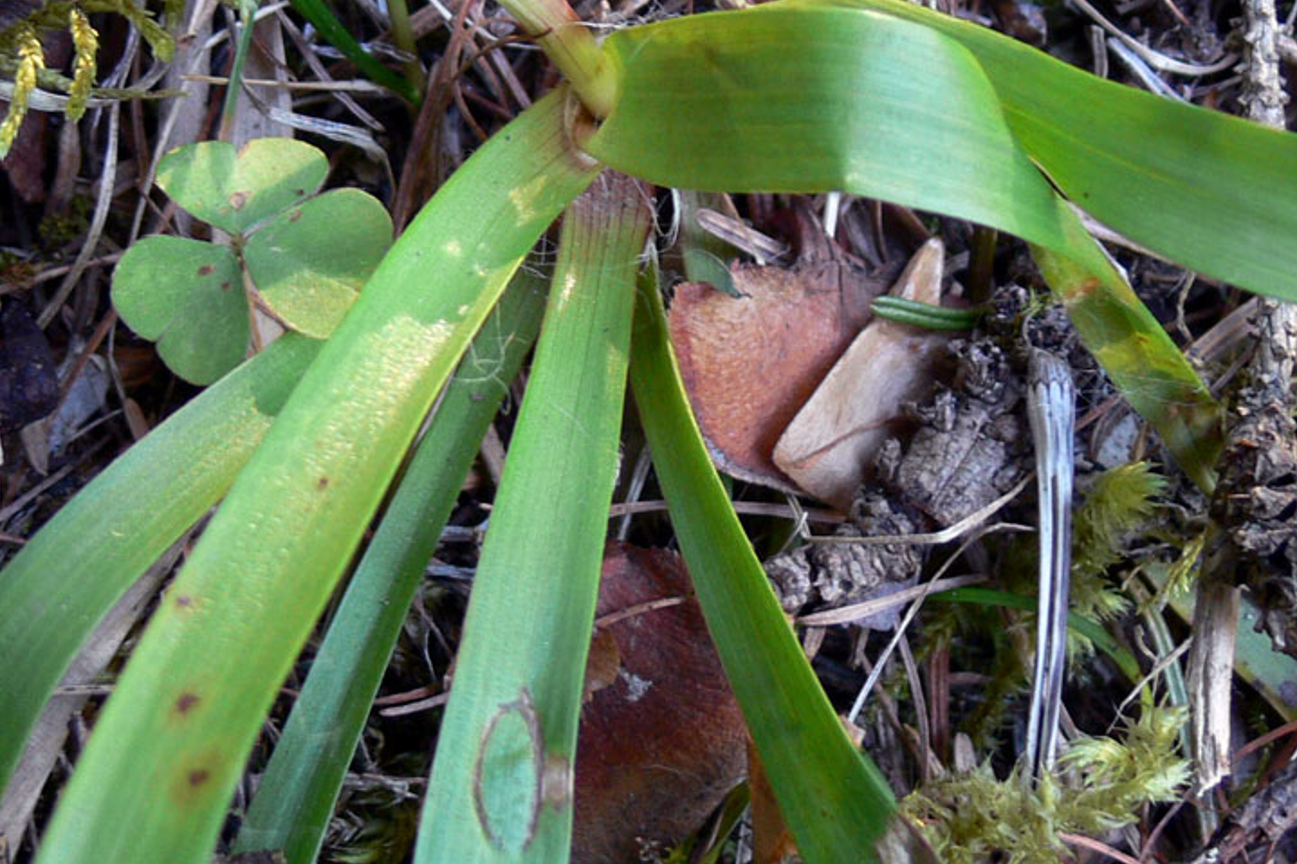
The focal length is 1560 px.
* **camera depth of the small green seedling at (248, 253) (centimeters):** 11
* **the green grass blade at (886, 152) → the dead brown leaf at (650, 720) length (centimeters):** 5
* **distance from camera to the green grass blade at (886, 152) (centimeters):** 9
